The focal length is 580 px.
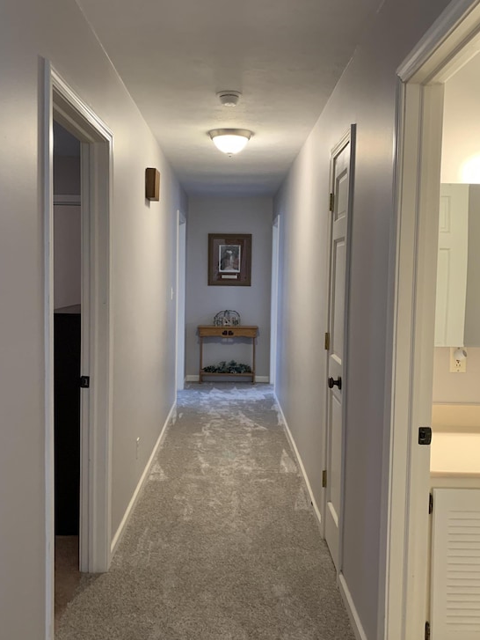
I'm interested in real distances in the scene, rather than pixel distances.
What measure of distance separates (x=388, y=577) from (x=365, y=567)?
0.34 meters

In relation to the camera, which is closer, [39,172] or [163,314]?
[39,172]

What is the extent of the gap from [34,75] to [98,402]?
4.88 feet

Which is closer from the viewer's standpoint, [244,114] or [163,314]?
[244,114]

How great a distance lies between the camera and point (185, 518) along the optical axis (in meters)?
3.33

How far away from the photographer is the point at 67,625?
2.30 meters

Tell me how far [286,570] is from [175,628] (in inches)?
26.6

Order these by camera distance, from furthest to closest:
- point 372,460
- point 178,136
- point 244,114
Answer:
point 178,136
point 244,114
point 372,460

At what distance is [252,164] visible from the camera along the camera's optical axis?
16.2ft

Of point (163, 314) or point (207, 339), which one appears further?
point (207, 339)

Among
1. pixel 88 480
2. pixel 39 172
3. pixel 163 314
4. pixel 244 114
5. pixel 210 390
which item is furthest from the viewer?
pixel 210 390

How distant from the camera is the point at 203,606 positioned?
2461 millimetres

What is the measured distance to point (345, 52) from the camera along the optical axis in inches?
94.4

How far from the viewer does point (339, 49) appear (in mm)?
2371

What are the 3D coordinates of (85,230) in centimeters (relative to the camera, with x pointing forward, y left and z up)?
(255, 68, 40)

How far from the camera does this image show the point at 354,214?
243cm

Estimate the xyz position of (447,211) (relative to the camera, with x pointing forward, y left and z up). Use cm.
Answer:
(219, -79, 41)

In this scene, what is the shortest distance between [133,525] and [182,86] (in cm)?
234

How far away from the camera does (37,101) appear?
1.62 m

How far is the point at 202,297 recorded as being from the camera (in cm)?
739

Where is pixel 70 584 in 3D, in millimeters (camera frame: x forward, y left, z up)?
(2598, 753, -1177)

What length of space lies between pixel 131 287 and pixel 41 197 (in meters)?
1.57

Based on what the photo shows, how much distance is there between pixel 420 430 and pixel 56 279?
2.95 metres
